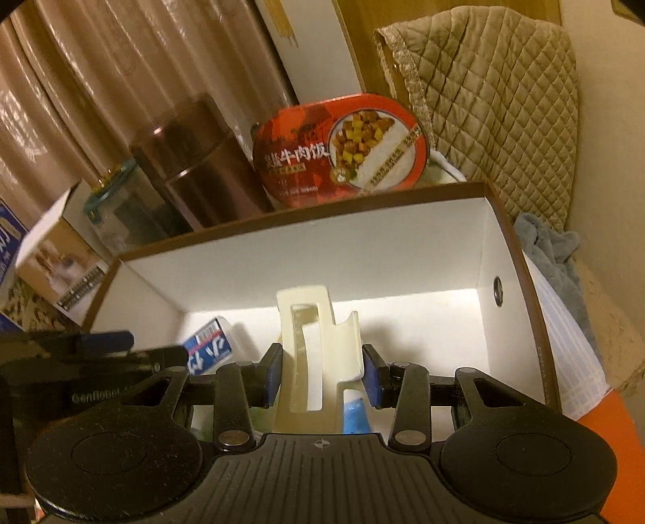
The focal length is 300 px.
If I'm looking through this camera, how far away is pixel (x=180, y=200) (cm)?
roughly 31.2 centimetres

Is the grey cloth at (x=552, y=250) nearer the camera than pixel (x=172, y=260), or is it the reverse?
pixel (x=172, y=260)

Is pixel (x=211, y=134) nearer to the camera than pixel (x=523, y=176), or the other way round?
pixel (x=211, y=134)

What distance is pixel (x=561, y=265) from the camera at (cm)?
roughly 44.5 centimetres

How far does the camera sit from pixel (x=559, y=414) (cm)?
roughly 5.3 centimetres

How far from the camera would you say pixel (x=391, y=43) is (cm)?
roughly 28.9 centimetres

